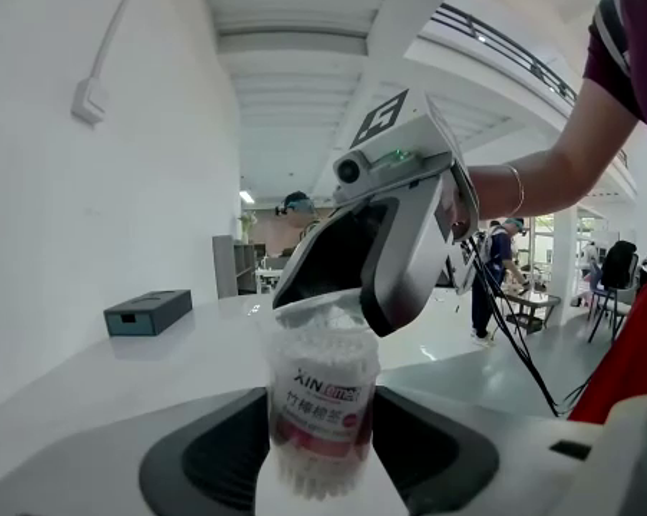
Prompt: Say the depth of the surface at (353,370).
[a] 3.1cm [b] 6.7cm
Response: [b]

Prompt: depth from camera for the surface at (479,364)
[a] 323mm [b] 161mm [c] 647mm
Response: [a]

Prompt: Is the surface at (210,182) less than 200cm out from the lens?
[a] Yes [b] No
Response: [a]

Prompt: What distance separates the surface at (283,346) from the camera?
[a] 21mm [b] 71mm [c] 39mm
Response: [b]

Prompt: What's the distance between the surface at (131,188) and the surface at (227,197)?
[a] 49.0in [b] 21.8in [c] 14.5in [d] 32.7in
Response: [a]

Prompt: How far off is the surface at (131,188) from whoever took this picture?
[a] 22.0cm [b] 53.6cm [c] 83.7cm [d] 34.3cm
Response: [b]

